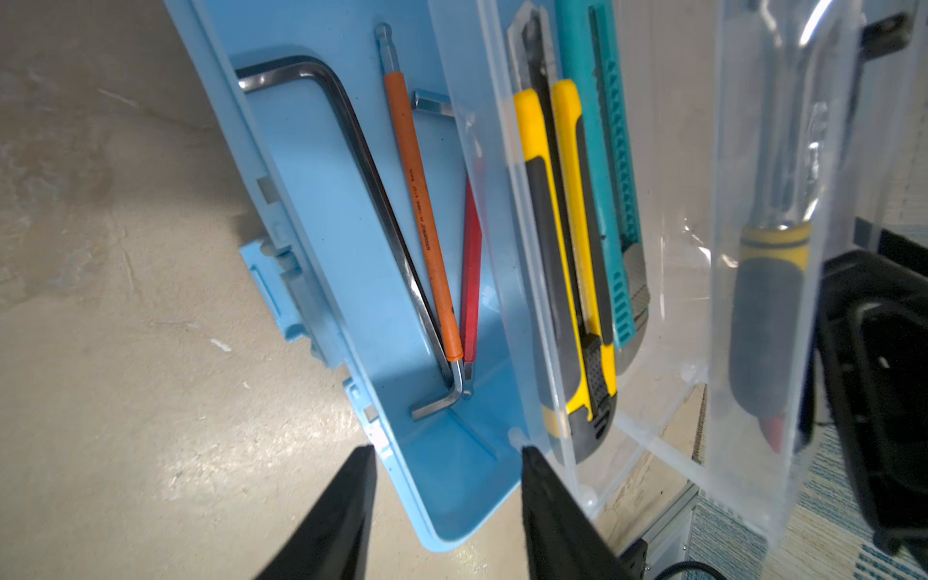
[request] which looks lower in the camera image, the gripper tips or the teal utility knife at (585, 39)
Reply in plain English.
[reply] In the camera image, the gripper tips appear lower than the teal utility knife at (585, 39).
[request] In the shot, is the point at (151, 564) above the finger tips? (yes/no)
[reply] No.
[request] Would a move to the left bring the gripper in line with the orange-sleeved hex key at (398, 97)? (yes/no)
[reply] Yes
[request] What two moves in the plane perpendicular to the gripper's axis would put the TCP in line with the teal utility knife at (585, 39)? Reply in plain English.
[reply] To center the teal utility knife at (585, 39) on the tool axis, the gripper moves 5.2 cm to the right and 10.8 cm up.
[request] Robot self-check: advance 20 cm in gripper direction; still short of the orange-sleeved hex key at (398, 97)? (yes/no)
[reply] No
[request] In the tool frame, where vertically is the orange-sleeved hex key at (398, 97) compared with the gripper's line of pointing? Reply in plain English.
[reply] Seen from the wrist camera, the orange-sleeved hex key at (398, 97) sits off the gripper axis vertically, at 9.1 cm up.
